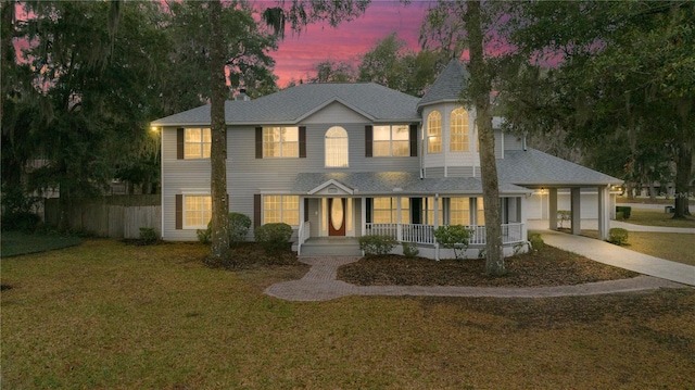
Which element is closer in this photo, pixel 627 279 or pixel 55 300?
pixel 55 300

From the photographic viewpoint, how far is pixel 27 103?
15.9m

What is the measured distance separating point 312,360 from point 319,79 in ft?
108

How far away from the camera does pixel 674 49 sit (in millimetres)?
5070

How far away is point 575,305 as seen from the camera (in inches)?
317

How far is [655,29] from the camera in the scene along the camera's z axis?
19.2 ft

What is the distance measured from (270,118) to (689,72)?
47.4 ft

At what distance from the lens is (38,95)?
15359 mm

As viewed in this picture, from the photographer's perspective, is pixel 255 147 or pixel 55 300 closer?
pixel 55 300

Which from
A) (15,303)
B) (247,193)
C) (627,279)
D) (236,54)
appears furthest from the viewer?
(236,54)

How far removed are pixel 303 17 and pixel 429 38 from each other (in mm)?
4449

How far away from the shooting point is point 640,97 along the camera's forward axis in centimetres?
672

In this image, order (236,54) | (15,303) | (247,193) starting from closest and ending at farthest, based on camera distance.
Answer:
(15,303)
(247,193)
(236,54)

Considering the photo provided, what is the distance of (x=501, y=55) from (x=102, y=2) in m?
16.5

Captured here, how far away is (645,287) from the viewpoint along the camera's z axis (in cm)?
956

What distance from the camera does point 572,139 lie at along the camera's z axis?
341 inches

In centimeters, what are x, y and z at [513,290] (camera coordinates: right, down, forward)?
(409, 236, 945)

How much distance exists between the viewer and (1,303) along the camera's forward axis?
805 cm

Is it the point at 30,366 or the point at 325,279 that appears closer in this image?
the point at 30,366

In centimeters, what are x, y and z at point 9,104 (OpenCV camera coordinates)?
(-1443, -385, 1634)

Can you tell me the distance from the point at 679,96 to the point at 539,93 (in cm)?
299

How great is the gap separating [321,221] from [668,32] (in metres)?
13.3

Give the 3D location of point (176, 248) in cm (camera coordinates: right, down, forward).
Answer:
(-699, 217, 1566)
